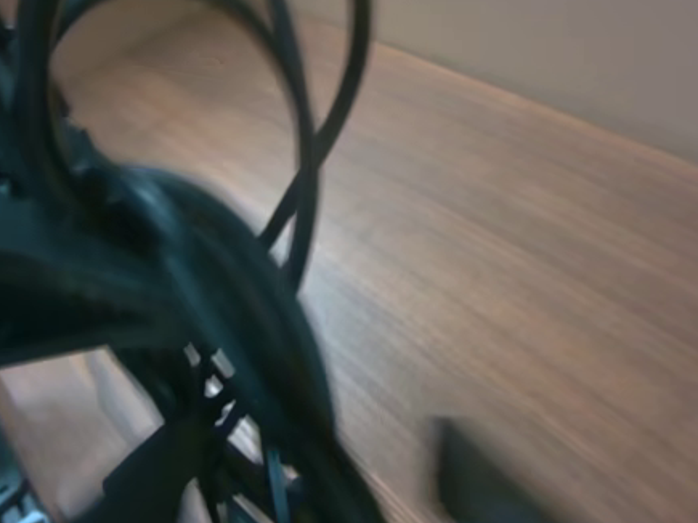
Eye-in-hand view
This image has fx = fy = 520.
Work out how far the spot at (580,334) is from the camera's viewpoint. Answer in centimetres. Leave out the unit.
50.5
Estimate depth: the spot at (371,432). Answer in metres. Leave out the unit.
0.466
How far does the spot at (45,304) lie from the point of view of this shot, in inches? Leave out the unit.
4.0
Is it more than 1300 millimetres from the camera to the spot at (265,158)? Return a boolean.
False
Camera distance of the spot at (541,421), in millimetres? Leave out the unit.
458
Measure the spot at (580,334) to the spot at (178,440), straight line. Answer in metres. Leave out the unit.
0.493
